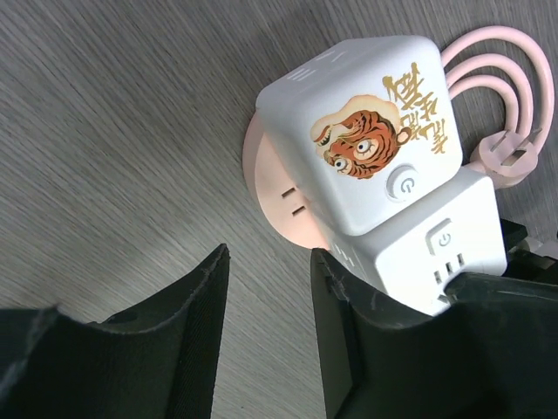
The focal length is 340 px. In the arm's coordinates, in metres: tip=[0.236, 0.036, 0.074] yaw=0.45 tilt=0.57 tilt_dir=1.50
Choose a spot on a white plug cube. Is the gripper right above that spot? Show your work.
White plug cube: pixel (359, 122)
Going straight down, the gripper lands at: (240, 202)
Error right in the image ≈ 0.022 m
Error up in the image ≈ 0.058 m
Image right, in the arm's axes = (cos(yaw), sin(yaw)) = (cos(0.45), sin(0.45)) = (0.900, 0.435)
Image up, in the arm's axes = (-sin(yaw), cos(yaw)) = (-0.435, 0.900)
Move = error right × image right + error up × image up = 0.022 × (0.900, 0.435) + 0.058 × (-0.435, 0.900) = (-0.005, 0.062) m
Goal = tip + move = (0.236, 0.036) + (-0.005, 0.062) = (0.231, 0.098) m
Length of the move = √((-0.005)² + 0.062²) = 0.062 m
Lined up (within 0.02 m)? 0.062 ≥ 0.02, so no
